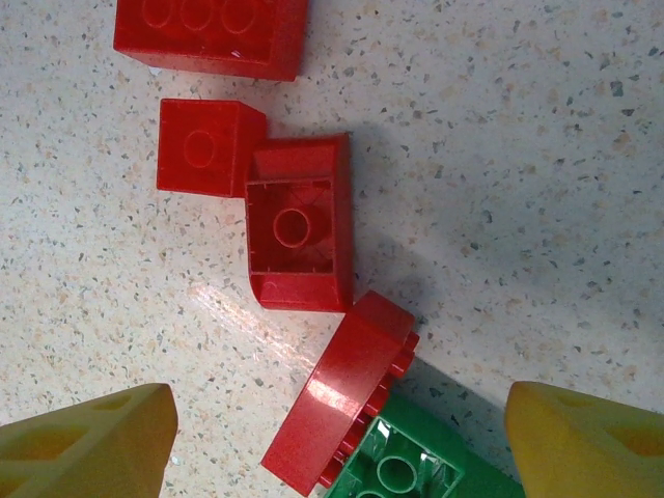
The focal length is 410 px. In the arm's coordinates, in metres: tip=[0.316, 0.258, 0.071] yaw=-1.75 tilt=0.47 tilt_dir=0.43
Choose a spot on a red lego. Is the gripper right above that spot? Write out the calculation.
Red lego: pixel (342, 405)
Going straight down, the gripper lands at: (366, 362)
Error right in the picture: about -0.008 m
Error up in the picture: about -0.015 m
Picture right, in the arm's axes = (cos(yaw), sin(yaw)) = (cos(-1.75), sin(-1.75)) = (-0.178, -0.984)
Picture up, in the arm's axes = (-sin(yaw), cos(yaw)) = (0.984, -0.178)
Move = error right * picture right + error up * picture up = -0.008 * (-0.178, -0.984) + (-0.015) * (0.984, -0.178) = (-0.013, 0.011) m
Target = tip + move = (0.316, 0.258) + (-0.013, 0.011) = (0.303, 0.269) m
Length of the move = sqrt((-0.013)^2 + 0.011^2) = 0.017 m
Lined up (within 0.02 m)? 0.017 < 0.02, so yes
